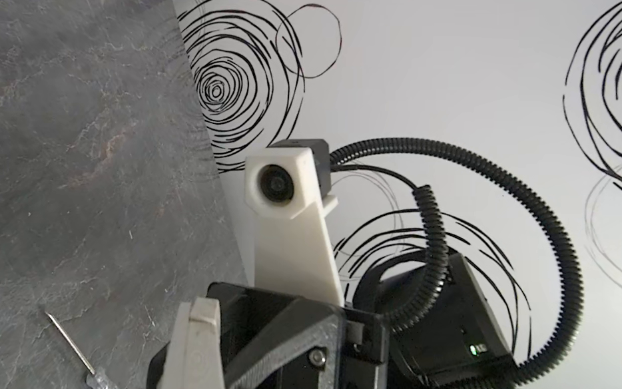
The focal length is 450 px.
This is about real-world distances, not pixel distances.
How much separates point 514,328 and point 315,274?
2.139ft

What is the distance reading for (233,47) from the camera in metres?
0.820

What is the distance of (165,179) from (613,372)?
0.695 meters

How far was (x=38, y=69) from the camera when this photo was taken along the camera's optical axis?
1.145ft

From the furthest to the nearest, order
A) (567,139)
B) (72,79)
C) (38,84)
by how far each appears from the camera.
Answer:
1. (567,139)
2. (72,79)
3. (38,84)

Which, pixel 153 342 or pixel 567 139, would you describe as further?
pixel 567 139

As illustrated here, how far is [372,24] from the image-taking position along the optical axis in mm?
793

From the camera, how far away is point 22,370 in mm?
271

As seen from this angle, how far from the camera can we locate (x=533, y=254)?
0.796 metres

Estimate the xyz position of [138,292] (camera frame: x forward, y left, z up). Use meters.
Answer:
(0.433, 0.176, -0.094)

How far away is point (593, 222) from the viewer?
786 millimetres

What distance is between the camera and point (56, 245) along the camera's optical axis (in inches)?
12.85

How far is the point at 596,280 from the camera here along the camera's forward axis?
792mm

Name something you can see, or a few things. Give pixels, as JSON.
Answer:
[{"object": "clear-handled screwdriver", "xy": [93, 373]}]

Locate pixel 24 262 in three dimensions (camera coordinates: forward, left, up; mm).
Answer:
(289, 208, -48)

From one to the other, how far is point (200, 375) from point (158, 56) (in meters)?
0.611

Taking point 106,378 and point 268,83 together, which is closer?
point 106,378

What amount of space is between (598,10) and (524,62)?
0.361 feet
